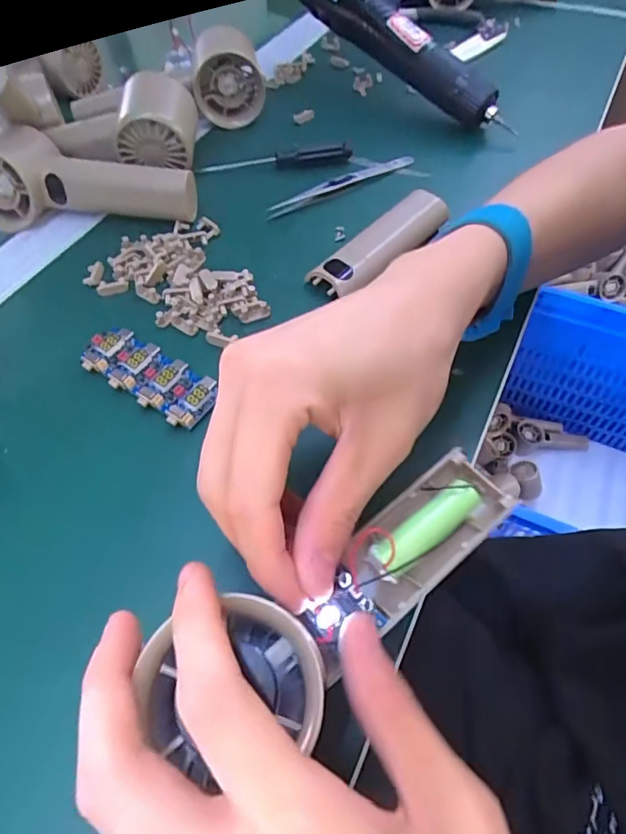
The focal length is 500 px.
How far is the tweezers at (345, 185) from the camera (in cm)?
38.2
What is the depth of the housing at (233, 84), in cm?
42.9
